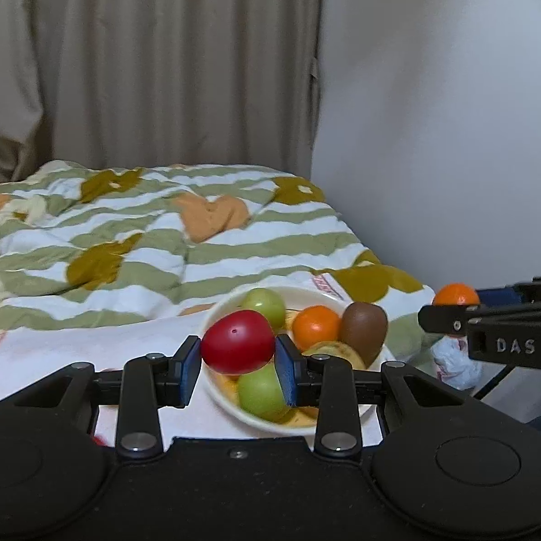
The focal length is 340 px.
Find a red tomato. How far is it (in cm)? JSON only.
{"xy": [237, 344], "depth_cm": 14.3}
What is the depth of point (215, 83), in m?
1.240
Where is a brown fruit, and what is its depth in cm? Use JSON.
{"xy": [364, 326], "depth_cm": 32.6}
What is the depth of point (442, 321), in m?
0.175
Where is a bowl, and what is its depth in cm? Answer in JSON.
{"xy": [298, 297], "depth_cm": 42.0}
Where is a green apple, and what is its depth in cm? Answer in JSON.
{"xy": [265, 301], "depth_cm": 36.6}
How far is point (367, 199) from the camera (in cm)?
109.6
